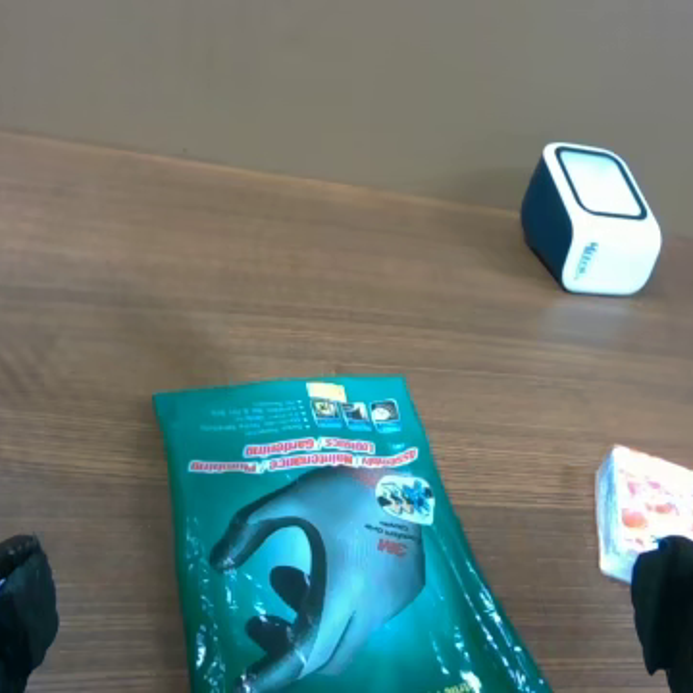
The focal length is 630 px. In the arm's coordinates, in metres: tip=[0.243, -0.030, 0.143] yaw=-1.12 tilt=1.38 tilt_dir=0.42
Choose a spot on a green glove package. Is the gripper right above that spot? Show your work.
Green glove package: at (337, 599)
Going straight down, the gripper lands: below the image
Gap right in the image ≈ 0.022 m
Gap up in the image ≈ 0.080 m
Image right, in the arm's axes = (cos(yaw), sin(yaw)) = (cos(-1.12), sin(-1.12)) = (0.436, -0.900)
Image up, in the arm's axes = (-sin(yaw), cos(yaw)) = (0.900, 0.436)
Move = gap right × image right + gap up × image up = 0.022 × (0.436, -0.900) + 0.080 × (0.900, 0.436) = (0.082, 0.015) m
Target = tip + move = (0.243, -0.030) + (0.082, 0.015) = (0.325, -0.015) m
Length of the move = √(0.082² + 0.015²) = 0.083 m
Lined up (within 0.02 m)? 0.083 ≥ 0.02, so no
